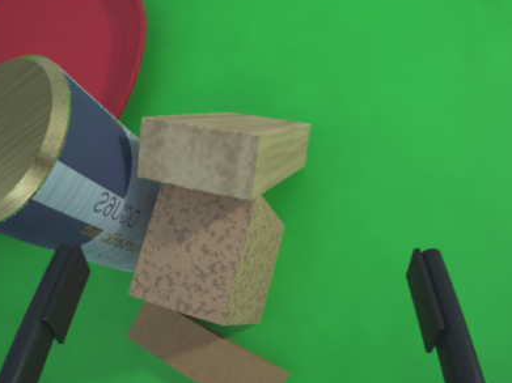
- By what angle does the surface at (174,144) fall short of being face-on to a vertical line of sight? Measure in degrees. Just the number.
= 28
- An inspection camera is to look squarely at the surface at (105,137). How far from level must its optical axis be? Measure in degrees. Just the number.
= 0
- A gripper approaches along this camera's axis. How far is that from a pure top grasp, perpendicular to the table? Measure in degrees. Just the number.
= 21
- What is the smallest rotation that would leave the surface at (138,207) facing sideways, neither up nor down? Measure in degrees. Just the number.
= 0
